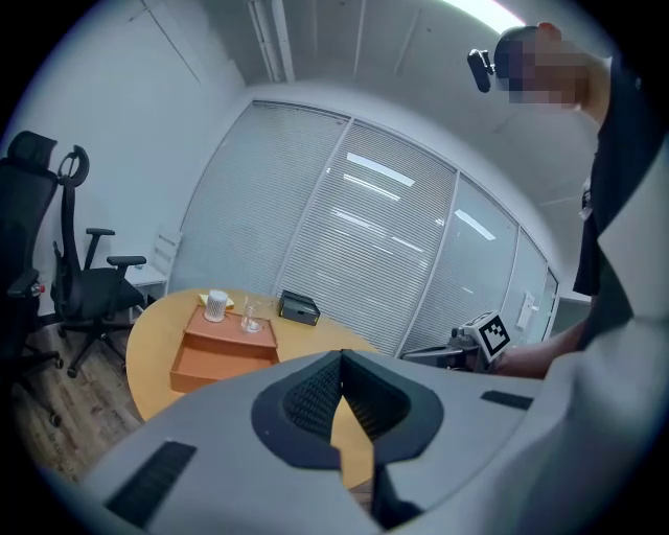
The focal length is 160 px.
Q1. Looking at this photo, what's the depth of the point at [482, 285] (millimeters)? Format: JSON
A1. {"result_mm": 1193}

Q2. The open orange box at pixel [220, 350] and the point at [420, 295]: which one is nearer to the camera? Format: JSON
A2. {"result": "open orange box at pixel [220, 350]"}

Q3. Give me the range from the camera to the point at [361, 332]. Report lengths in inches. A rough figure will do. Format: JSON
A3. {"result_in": 46}

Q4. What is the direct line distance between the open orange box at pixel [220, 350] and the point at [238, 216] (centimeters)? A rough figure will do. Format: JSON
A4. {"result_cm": 112}

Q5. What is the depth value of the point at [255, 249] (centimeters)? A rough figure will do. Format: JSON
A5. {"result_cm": 112}

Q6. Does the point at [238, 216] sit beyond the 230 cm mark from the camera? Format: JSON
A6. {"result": false}

